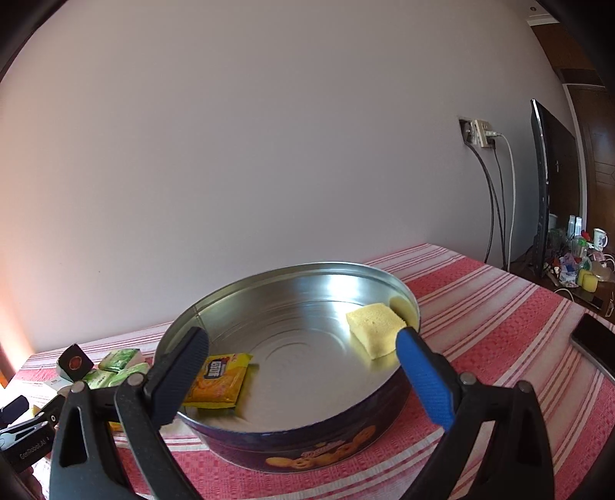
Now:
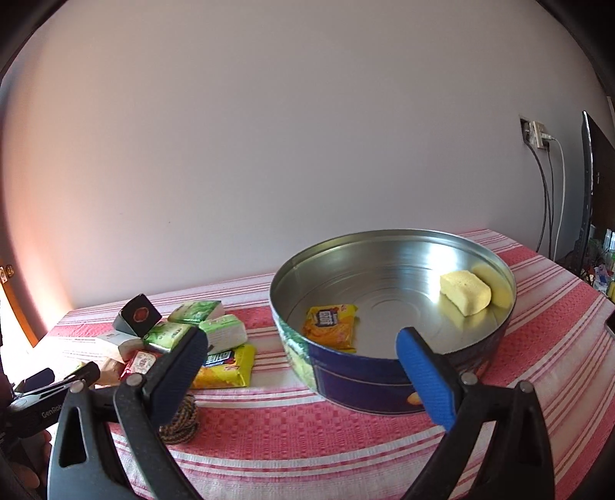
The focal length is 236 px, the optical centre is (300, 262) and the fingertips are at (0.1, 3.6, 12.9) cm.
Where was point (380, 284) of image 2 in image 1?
[283, 327]
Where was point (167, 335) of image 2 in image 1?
[94, 382]
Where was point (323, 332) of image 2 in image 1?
[207, 385]
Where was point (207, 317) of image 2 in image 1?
[125, 365]
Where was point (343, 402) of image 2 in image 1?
[221, 455]
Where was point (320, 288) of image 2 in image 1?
[224, 336]
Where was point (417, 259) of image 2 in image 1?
[324, 294]
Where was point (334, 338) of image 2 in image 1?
[215, 391]
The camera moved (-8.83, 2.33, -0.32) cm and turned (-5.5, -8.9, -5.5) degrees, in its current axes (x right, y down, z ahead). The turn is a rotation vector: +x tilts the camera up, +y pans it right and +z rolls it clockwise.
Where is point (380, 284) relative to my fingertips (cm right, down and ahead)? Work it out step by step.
Same point in image 1: (283, 327)
Lens distortion: small
With the camera's turn undone = (283, 327) rotated by (5.5, 8.9, 5.5) degrees = (315, 303)
Disparity in x = 315 − 380 = -65 px
Pixels from centre = 315 − 300 = 15 px
Depth = (focal length × move right − pixels from centre × move ahead) ÷ disparity = (236 × (-8.83) − 15 × (-0.32)) ÷ (-65) = (-2083.88 − (-4.8)) ÷ (-65) = -2079.08 ÷ (-65) = 32.0 cm
Right of the camera ≈ 11.3 cm
Down from the camera ≈ 3.1 cm
From the fingertips = (right, down, depth) − fingertips = (11.3, 3.1, 32.0) − (0.1, 3.6, 12.9) = (11.2, -0.5, 19.1) cm
Would closing now pinch that exact spot? no
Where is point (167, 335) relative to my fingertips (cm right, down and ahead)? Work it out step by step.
Same point in image 1: (94, 382)
Lens distortion: too large to triangulate
Depth ≈ 24.0 cm
Right of the camera ≈ -15.9 cm
Down from the camera ≈ 8.7 cm
From the fingertips = (right, down, depth) − fingertips = (-15.9, 8.7, 24.0) − (0.1, 3.6, 12.9) = (-16.0, 5.1, 11.1) cm
Would closing now pinch that exact spot? no
